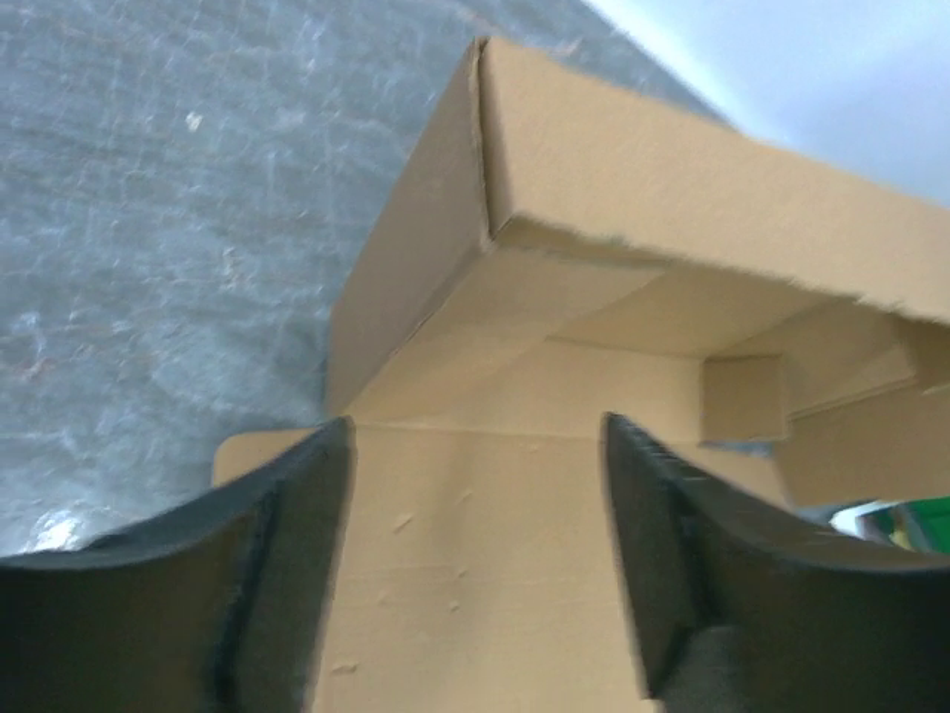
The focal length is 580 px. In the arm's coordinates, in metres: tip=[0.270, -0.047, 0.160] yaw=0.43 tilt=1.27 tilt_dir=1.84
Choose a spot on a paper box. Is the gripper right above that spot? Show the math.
Paper box: pixel (585, 251)
Going straight down, the gripper lands at: (324, 501)
Offset right in the image ≈ 0.017 m
Offset up in the image ≈ 0.043 m
Image right, in the arm's axes = (cos(yaw), sin(yaw)) = (cos(0.43), sin(0.43)) = (0.909, 0.417)
Image up, in the arm's axes = (-sin(yaw), cos(yaw)) = (-0.417, 0.909)
Move = offset right × image right + offset up × image up = 0.017 × (0.909, 0.417) + 0.043 × (-0.417, 0.909) = (-0.002, 0.046) m
Target = tip + move = (0.270, -0.047) + (-0.002, 0.046) = (0.268, -0.001) m
Length of the move = √((-0.002)² + 0.046²) = 0.046 m
Lined up (within 0.02 m)? 0.046 ≥ 0.02, so no
